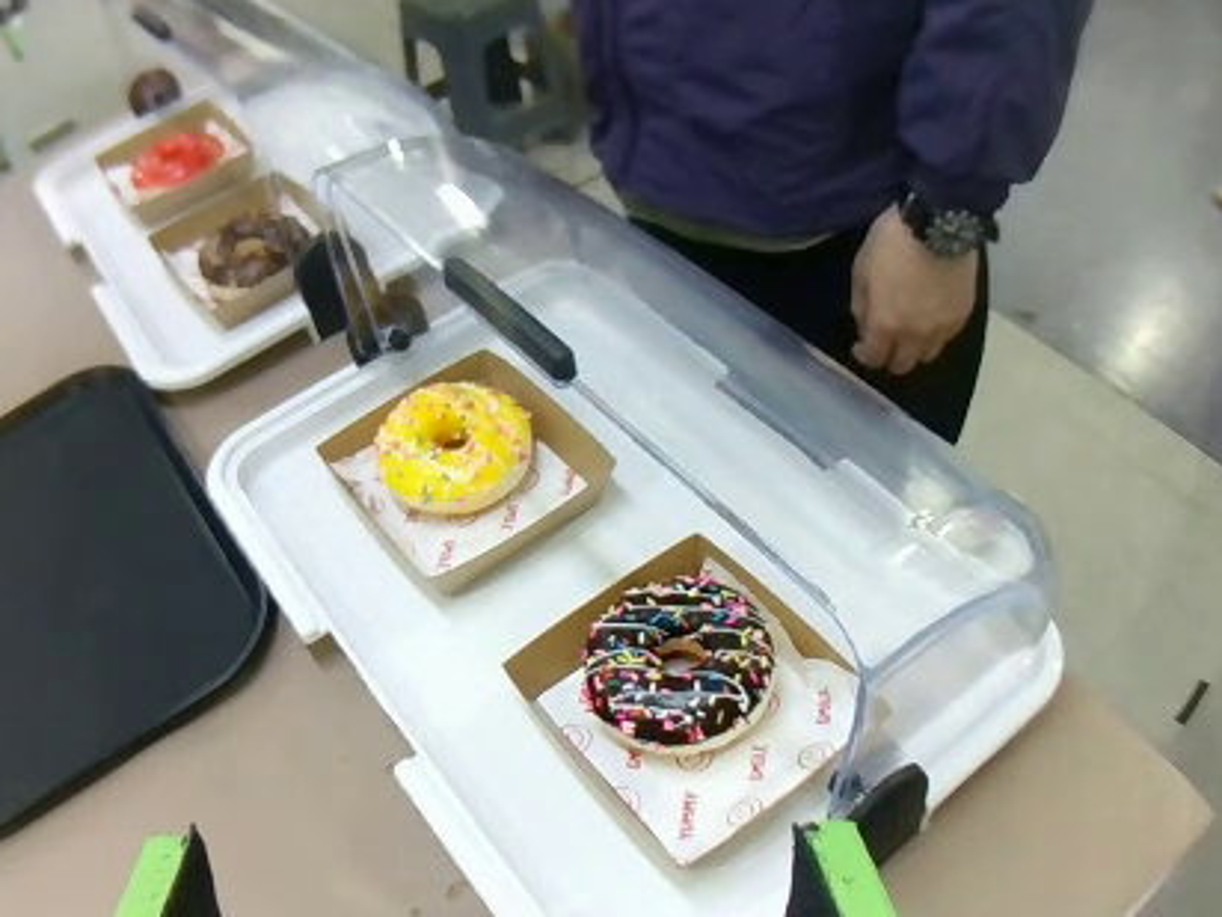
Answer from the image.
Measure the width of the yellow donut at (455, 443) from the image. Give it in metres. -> 0.093 metres.
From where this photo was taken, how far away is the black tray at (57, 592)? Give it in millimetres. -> 643 millimetres.
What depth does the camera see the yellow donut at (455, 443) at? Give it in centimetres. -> 64.2 centimetres.
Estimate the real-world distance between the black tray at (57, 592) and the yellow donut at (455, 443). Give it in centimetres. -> 28.0 centimetres.
